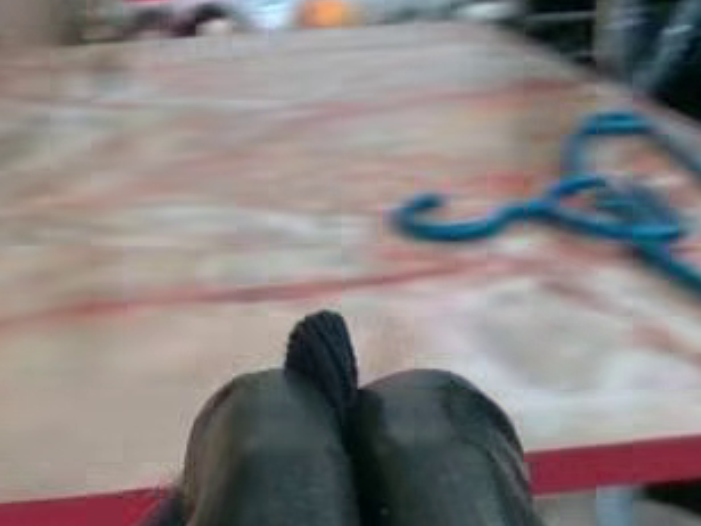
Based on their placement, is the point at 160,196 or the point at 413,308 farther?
the point at 160,196

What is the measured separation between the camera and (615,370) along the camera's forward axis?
0.349m

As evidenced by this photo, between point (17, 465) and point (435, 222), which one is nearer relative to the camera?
point (17, 465)

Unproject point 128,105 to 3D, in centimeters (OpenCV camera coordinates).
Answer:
(-18.9, -13.3, 78.7)

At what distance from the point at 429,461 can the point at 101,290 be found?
36.8 centimetres

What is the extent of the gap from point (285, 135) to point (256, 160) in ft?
0.205

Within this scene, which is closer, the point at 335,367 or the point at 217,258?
the point at 335,367

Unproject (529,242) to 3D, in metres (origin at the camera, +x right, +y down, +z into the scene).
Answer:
(0.088, -0.009, 0.466)

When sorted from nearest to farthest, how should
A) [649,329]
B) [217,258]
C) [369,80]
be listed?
[649,329] → [217,258] → [369,80]

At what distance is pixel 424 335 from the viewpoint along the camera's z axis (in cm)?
37.5

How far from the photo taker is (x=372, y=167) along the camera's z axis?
58.5 cm

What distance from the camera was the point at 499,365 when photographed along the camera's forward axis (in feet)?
1.156

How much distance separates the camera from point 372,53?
0.939 meters

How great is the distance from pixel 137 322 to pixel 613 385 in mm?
195

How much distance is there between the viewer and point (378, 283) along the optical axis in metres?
0.423

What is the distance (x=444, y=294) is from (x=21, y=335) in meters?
0.184

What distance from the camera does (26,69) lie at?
2.993 ft

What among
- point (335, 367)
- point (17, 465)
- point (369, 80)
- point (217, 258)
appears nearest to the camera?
point (335, 367)

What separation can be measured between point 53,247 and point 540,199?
25.9 cm

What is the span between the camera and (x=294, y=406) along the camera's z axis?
8.4 cm

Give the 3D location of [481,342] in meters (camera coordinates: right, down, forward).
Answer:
(0.052, 0.032, 0.368)

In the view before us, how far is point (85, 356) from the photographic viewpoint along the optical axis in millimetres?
363
